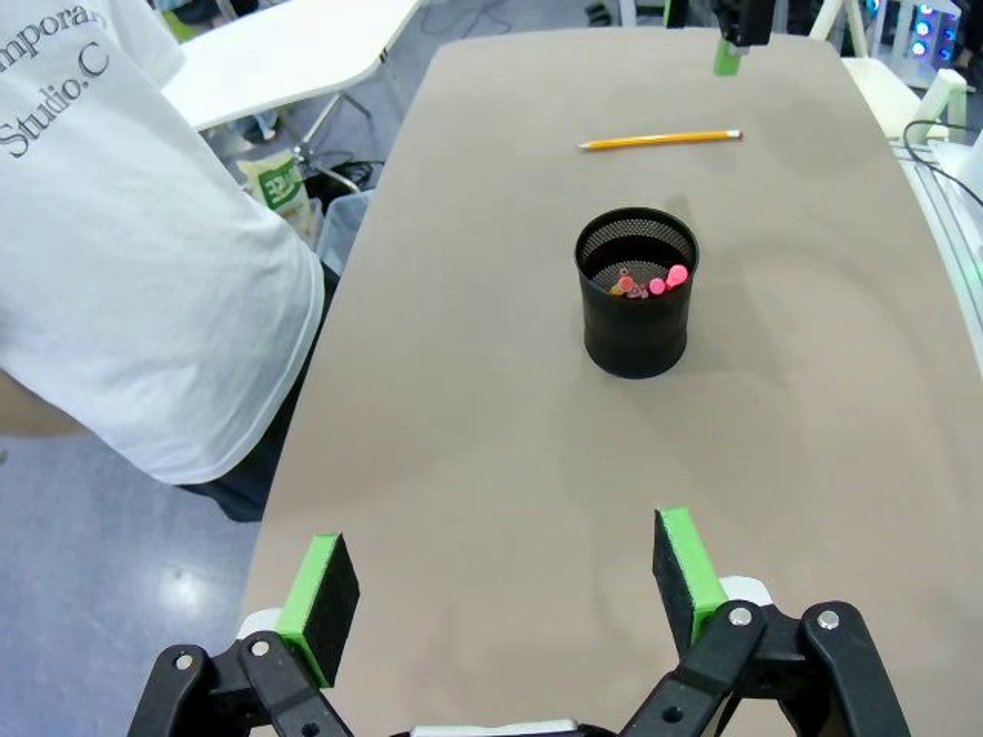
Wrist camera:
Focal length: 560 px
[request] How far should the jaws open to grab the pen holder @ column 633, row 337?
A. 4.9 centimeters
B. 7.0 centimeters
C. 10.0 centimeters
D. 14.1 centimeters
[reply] B. 7.0 centimeters
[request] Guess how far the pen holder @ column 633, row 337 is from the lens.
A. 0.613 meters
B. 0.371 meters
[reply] B. 0.371 meters
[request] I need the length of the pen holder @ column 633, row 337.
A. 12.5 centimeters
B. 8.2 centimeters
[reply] A. 12.5 centimeters
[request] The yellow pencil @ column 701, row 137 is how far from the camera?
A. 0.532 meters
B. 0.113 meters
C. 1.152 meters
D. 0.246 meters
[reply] A. 0.532 meters
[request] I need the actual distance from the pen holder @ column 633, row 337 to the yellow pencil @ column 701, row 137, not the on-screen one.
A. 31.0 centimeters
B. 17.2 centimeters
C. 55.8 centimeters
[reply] A. 31.0 centimeters
